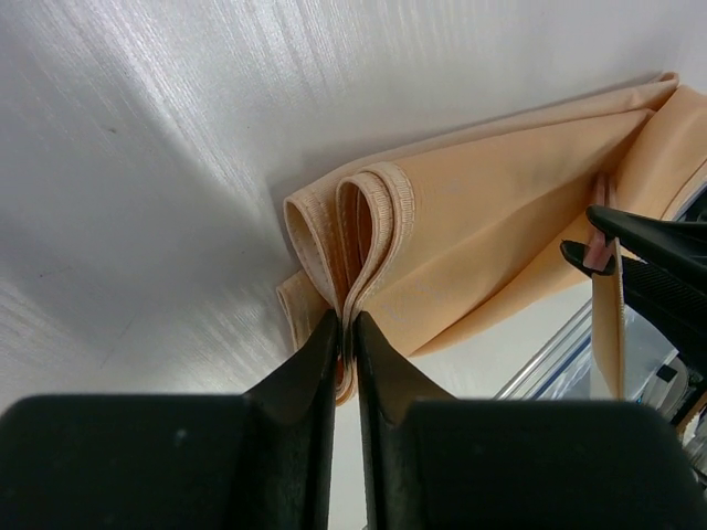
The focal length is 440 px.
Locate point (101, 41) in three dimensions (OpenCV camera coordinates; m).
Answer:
(-0.050, -0.045, 0.085)

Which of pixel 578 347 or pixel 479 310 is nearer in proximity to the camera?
pixel 479 310

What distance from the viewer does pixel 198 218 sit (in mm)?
116

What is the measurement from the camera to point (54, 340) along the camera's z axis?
10.8cm

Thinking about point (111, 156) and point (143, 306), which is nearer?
point (111, 156)

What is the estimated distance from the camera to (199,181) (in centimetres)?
11.1

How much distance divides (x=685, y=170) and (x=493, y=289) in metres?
0.114

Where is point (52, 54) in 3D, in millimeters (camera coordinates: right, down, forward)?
(-58, -41, 82)

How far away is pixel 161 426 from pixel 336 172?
0.106 metres

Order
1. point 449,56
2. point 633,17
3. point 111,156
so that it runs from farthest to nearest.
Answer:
1. point 633,17
2. point 449,56
3. point 111,156

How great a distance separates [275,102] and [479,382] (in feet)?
0.810

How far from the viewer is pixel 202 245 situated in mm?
121

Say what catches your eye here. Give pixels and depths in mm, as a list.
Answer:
- folds (365, 221): 137 mm

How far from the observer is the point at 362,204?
0.134 metres

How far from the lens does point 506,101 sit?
17.0cm

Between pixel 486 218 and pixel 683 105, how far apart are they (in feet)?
0.397

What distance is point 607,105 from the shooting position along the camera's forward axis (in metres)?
0.199

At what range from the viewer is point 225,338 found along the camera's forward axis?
14.2 cm
